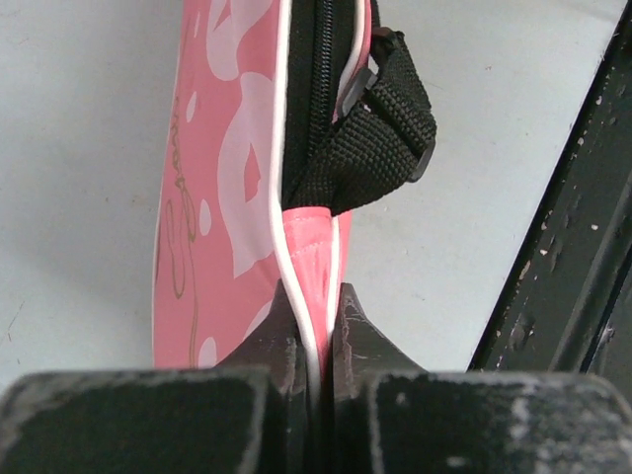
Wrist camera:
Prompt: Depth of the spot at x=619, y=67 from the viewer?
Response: The spot at x=619, y=67 sits 293 mm from the camera.

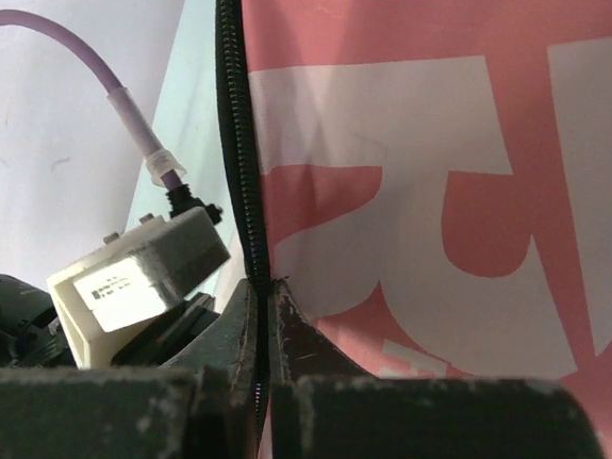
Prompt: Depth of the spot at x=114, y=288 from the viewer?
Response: The spot at x=114, y=288 sits 152 mm from the camera.

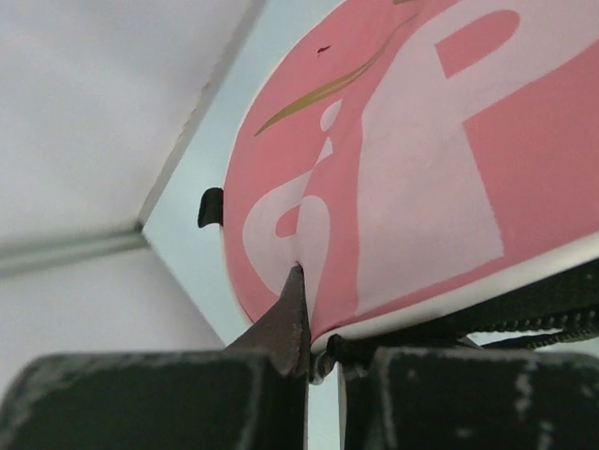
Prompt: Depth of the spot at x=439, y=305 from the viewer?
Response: The spot at x=439, y=305 sits 78 mm from the camera.

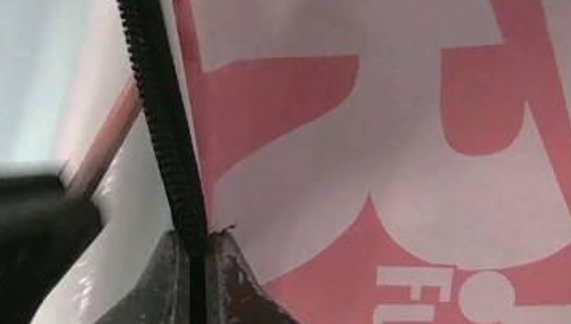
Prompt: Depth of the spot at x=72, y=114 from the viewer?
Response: The spot at x=72, y=114 sits 390 mm from the camera.

